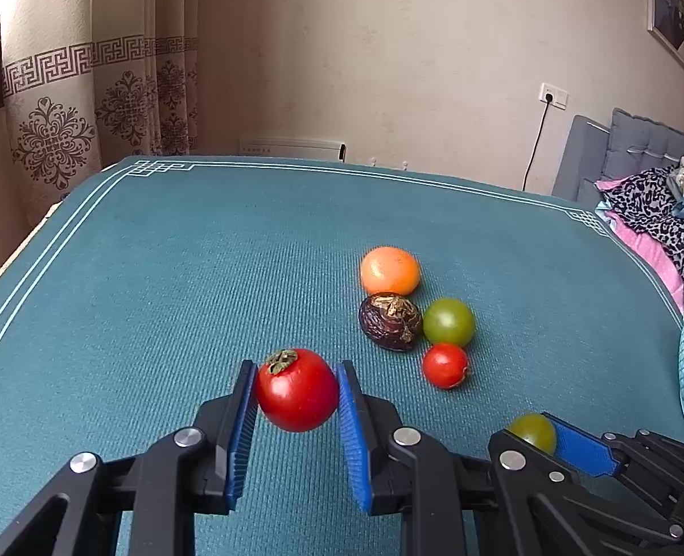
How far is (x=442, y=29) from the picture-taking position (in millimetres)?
1076

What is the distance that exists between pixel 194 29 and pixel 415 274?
4.032 ft

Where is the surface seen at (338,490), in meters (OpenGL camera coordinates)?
(0.001, -0.099, -0.143)

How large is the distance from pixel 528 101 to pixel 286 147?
1.114 metres

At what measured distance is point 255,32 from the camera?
1018 mm

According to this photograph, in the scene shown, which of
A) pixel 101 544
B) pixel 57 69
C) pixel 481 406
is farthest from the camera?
pixel 57 69

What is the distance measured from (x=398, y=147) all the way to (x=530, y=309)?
1.235 m

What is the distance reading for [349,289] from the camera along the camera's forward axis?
0.253m

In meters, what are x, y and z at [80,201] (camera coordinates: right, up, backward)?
(-0.260, 0.080, -0.275)

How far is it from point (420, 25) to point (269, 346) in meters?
1.374

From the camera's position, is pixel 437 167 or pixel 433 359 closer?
pixel 433 359

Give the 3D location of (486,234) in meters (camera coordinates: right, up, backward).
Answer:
(0.160, 0.047, -0.362)

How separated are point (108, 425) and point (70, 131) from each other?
462mm

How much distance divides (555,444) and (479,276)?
17.8 cm

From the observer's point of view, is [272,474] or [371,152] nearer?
[272,474]

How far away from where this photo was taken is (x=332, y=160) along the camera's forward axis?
1.376 m

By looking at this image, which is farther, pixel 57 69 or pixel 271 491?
pixel 57 69

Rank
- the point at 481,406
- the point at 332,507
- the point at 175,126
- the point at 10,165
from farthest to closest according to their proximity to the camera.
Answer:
the point at 175,126
the point at 10,165
the point at 481,406
the point at 332,507

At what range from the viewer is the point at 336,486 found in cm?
14.4

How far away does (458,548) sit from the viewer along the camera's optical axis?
0.152 ft

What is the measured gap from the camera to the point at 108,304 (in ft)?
0.637

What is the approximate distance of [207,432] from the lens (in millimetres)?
78

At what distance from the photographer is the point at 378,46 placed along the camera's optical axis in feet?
3.636
